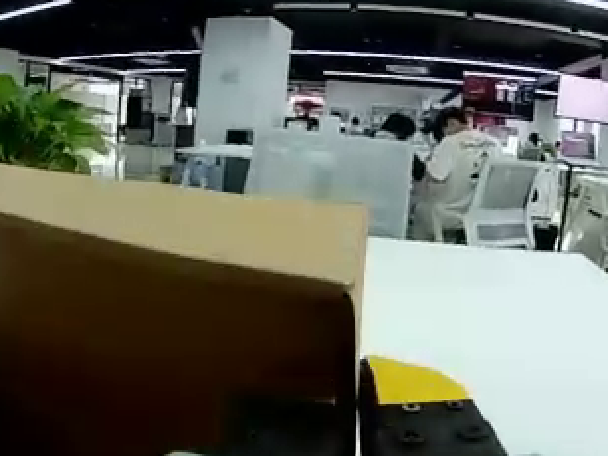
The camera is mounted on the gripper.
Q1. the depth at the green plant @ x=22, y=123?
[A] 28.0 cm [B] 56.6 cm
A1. [B] 56.6 cm

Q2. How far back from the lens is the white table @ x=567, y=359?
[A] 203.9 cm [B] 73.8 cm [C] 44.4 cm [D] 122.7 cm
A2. [C] 44.4 cm

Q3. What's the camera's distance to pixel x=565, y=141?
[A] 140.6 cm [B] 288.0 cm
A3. [B] 288.0 cm

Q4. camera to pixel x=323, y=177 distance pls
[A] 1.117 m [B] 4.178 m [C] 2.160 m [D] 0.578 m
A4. [A] 1.117 m

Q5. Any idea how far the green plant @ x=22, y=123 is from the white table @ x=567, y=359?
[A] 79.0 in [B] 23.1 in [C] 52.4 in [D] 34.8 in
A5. [D] 34.8 in

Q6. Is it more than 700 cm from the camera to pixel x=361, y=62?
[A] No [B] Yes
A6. [A] No

